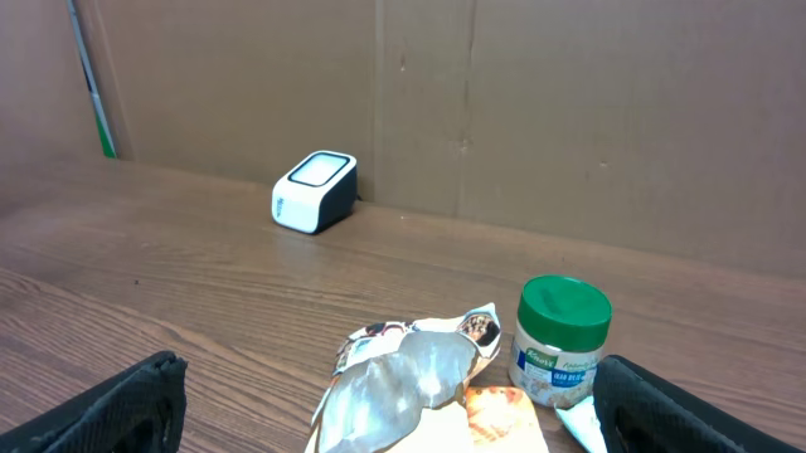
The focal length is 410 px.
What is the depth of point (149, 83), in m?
0.860
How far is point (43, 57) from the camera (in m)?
0.885
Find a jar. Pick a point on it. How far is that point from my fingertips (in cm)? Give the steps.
Where the fingertips would meet: pixel (398, 374), depth: about 9.5 cm
Jar: pixel (563, 308), depth: about 29.8 cm
Ahead = object depth - fingertip depth = 29.8 - 9.5 = 20.3 cm
Right of the fingertips: about 12.0 cm
Down from the fingertips: about 2.7 cm
Total distance = sqrt(ahead^2 + right^2 + down^2) = sqrt(20.3^2 + 12.0^2 + 2.7^2) = 23.7 cm
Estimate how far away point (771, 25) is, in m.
0.430
